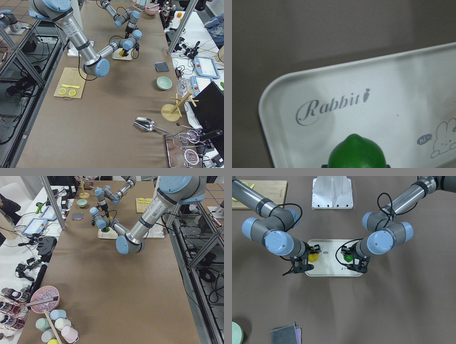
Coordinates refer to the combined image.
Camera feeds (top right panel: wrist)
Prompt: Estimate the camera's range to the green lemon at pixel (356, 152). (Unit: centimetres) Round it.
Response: It's about 12 centimetres away.

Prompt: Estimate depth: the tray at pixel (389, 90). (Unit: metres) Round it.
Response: Around 0.20 metres.

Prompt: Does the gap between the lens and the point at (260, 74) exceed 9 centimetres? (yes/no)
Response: Yes

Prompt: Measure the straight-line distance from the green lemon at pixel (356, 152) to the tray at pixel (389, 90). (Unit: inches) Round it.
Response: Close to 4 inches.

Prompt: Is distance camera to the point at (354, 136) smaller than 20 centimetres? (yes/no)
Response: Yes

